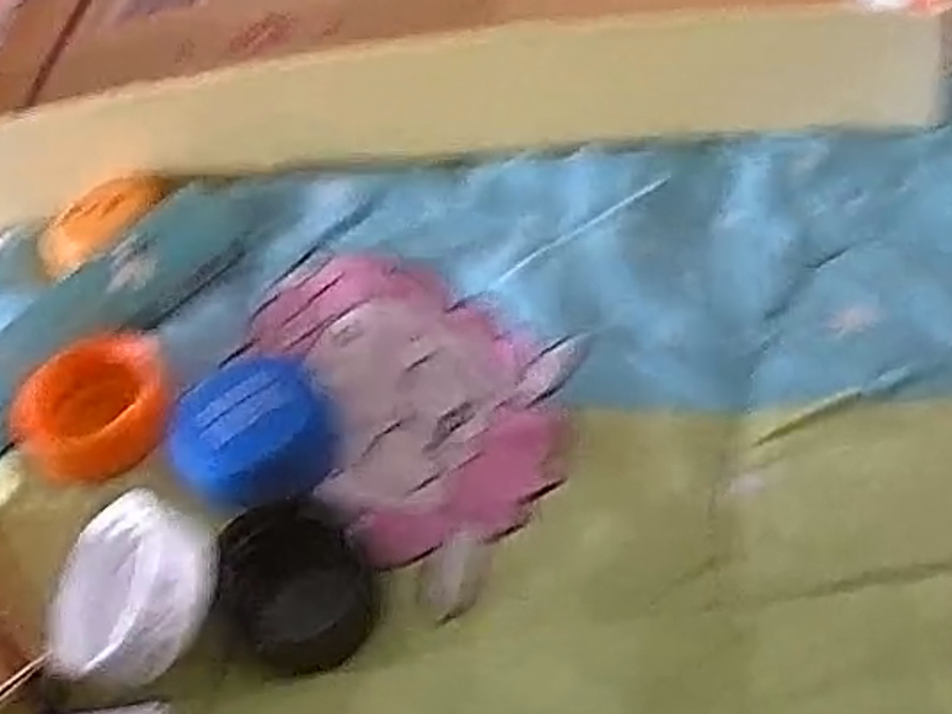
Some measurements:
Is the black cap at (297,587) wider than 10 millimetres across? True or false? -> True.
From the camera's view, does the orange lid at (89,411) sit to the right or to the left of the black cap at (297,587)? -> Left.
In the image, does the black cap at (297,587) appear up or down from the orange lid? -> Down.
